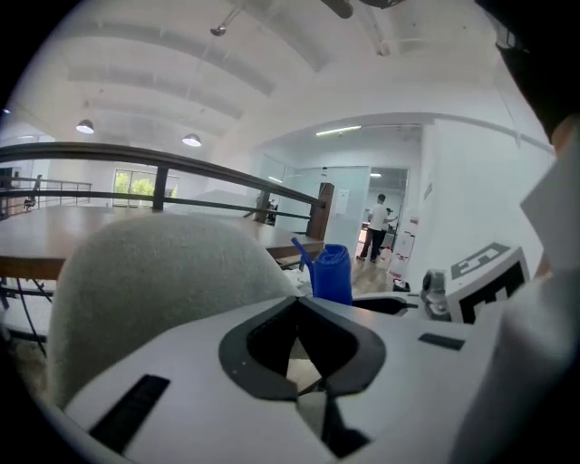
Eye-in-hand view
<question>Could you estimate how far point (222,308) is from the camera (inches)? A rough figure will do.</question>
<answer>6 inches</answer>
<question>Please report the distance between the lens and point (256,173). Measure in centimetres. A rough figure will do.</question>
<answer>347 centimetres</answer>
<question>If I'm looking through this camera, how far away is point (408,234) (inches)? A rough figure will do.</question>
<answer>78 inches</answer>
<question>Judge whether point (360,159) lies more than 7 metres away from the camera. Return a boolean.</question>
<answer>false</answer>
